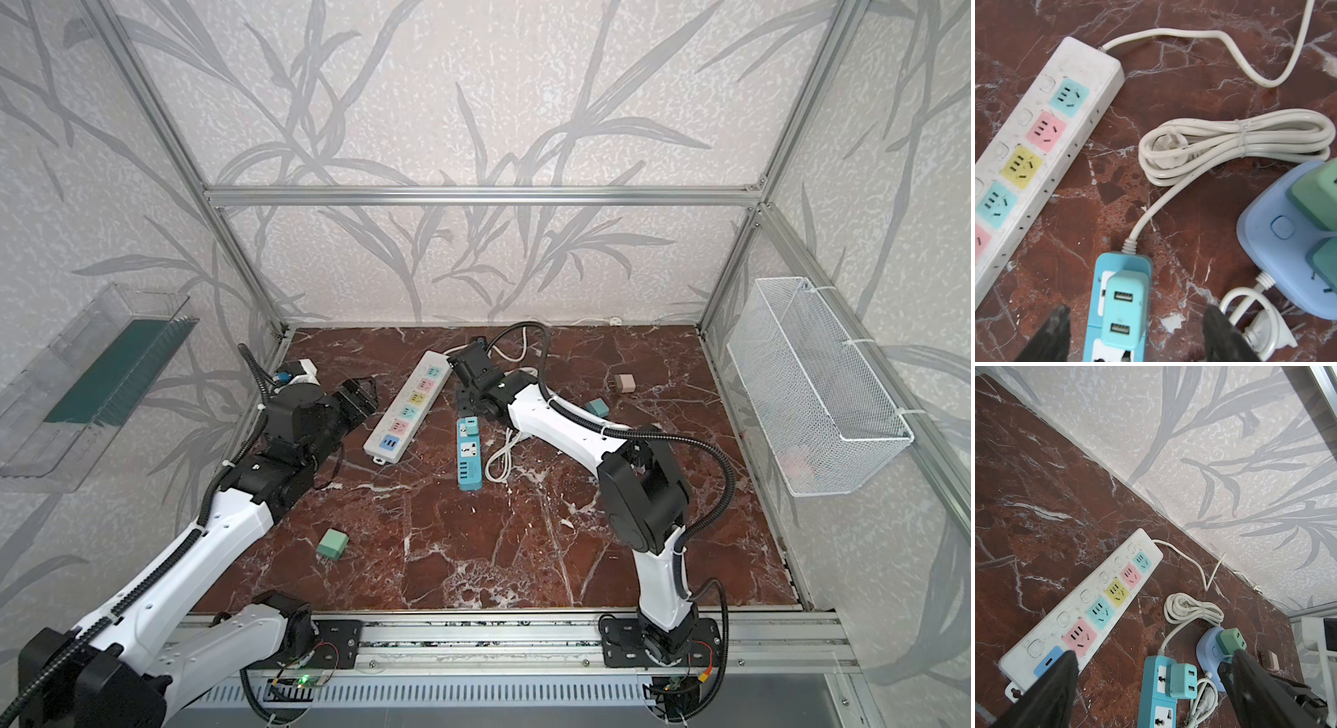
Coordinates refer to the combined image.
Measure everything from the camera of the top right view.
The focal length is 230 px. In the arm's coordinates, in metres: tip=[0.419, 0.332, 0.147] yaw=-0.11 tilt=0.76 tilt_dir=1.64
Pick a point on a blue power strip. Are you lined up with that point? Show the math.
Blue power strip: at (1122, 263)
Where the gripper would land if lowered vertically: (1146, 291)
Error right in the image ≈ -0.025 m
Error up in the image ≈ 0.015 m
Image right, in the arm's axes = (cos(yaw), sin(yaw)) = (cos(-0.11), sin(-0.11)) = (0.994, -0.110)
Image up, in the arm's axes = (-sin(yaw), cos(yaw)) = (0.110, 0.994)
Move = error right × image right + error up × image up = -0.025 × (0.994, -0.110) + 0.015 × (0.110, 0.994) = (-0.023, 0.018) m
Target = tip + move = (0.419, 0.332) + (-0.023, 0.018) = (0.396, 0.350) m
Length of the move = √((-0.023)² + 0.018²) = 0.029 m
Lined up (within 0.02 m)? 0.029 ≥ 0.02, so no
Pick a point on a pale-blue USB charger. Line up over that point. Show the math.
Pale-blue USB charger: at (1124, 311)
Where the gripper would land if lowered vertically: (1146, 291)
Error right in the image ≈ -0.015 m
Error up in the image ≈ -0.011 m
Image right, in the arm's axes = (cos(yaw), sin(yaw)) = (cos(-0.11), sin(-0.11)) = (0.994, -0.110)
Image up, in the arm's axes = (-sin(yaw), cos(yaw)) = (0.110, 0.994)
Move = error right × image right + error up × image up = -0.015 × (0.994, -0.110) + (-0.011) × (0.110, 0.994) = (-0.016, -0.009) m
Target = tip + move = (0.419, 0.332) + (-0.016, -0.009) = (0.403, 0.323) m
Length of the move = √((-0.016)² + (-0.009)²) = 0.018 m
Lined up before moving (within 0.02 m)? 0.018 < 0.02, so yes
